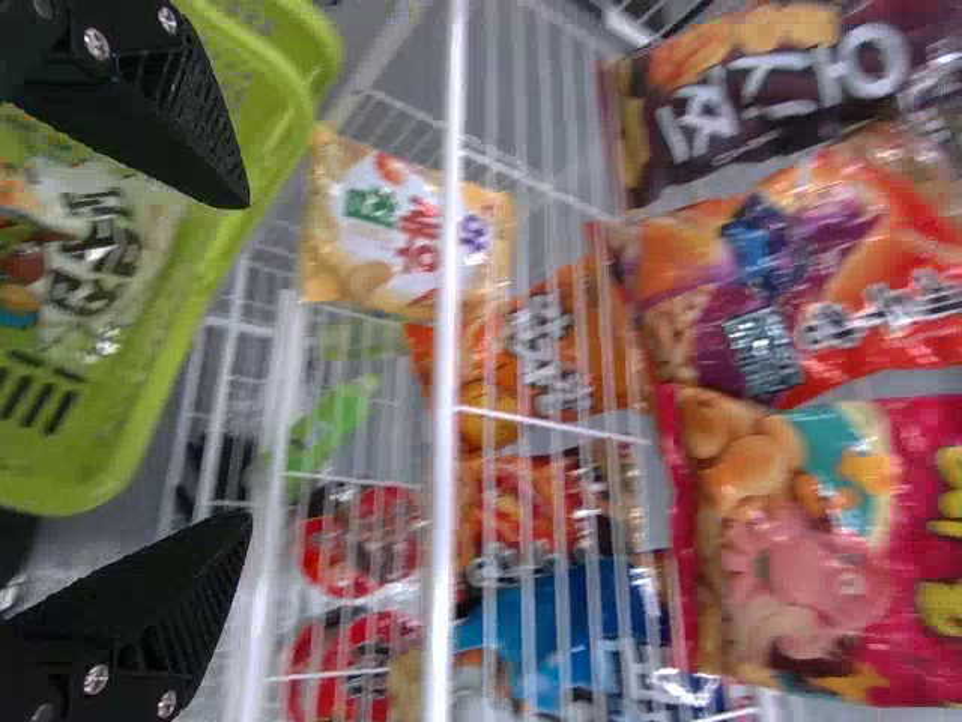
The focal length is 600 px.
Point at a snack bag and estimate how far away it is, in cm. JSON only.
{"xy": [819, 527], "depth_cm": 31.1}
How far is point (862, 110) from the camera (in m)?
0.379
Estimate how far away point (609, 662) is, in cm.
39.3
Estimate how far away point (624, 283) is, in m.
0.408
